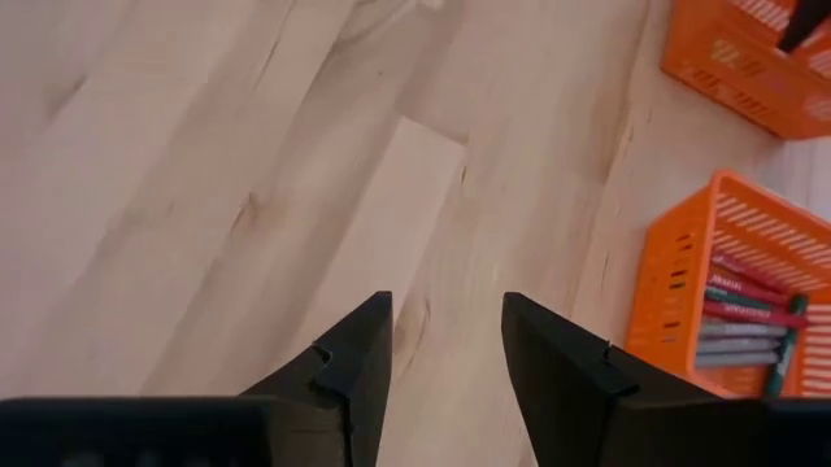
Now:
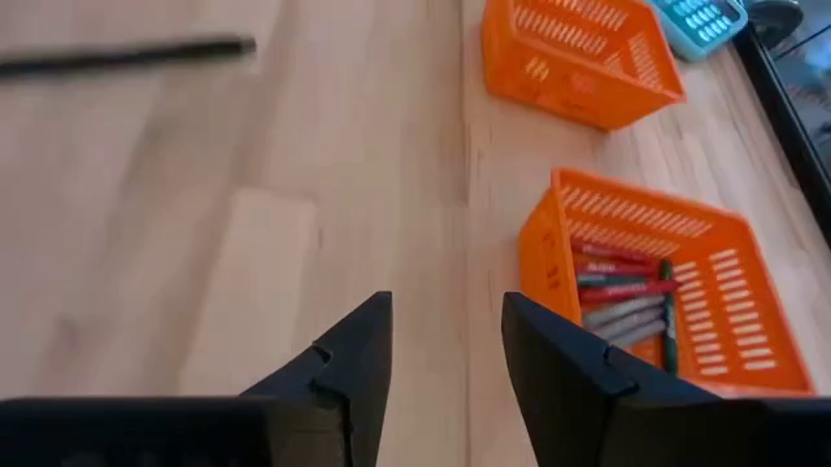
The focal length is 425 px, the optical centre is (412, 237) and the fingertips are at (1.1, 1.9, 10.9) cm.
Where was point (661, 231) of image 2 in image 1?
[812, 265]
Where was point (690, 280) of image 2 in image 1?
[823, 324]
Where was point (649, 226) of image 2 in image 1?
[800, 256]
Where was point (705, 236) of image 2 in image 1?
out of view
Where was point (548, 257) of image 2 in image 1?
[679, 258]
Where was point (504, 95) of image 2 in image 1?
[678, 78]
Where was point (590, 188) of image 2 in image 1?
[748, 200]
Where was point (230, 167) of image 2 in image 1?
[398, 94]
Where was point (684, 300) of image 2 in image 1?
[810, 341]
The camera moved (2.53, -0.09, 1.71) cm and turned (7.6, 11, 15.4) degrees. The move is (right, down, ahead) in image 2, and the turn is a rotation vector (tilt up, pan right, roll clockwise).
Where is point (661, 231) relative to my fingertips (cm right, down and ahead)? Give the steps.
Match in image 1: (812, 265)
Lens distortion: small
With the camera's turn undone = (812, 265) rotated by (-7.6, -11, -15.4) degrees = (683, 231)
Shift in x = 683 − 661 = 22 px
Pixels from centre = 683 − 412 = 271 px
Depth = (focal length × move right − pixels from centre × move ahead) ÷ shift = (425 × 2.53 − 271 × 1.71) ÷ 22 = (1075.25 − 463.41) ÷ 22 = 611.84 ÷ 22 = 27.8 cm
Right of the camera = (x − centre x) × depth ÷ focal length = (661 − 412) × 27.8 ÷ 425 = 16.3 cm
Down from the camera = (y − centre y) × depth ÷ focal length = (231 − 237) × 27.8 ÷ 425 = -0.4 cm
From the fingertips = (right, down, depth) − fingertips = (16.3, -0.4, 27.8) − (1.1, 1.9, 10.9) = (15.2, -2.3, 16.9) cm
Would closing now pinch that exact spot? no
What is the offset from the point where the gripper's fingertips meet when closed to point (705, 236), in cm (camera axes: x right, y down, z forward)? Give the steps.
Match in image 1: out of view, so can't triangulate
Estimated depth ≈ 28.0 cm
Right of the camera ≈ 19.5 cm
Down from the camera ≈ 0.0 cm
From the fingertips = (right, down, depth) − fingertips = (19.5, 0.0, 28.0) − (1.1, 1.9, 10.9) = (18.4, -1.9, 17.1) cm
Would closing now pinch that exact spot? no
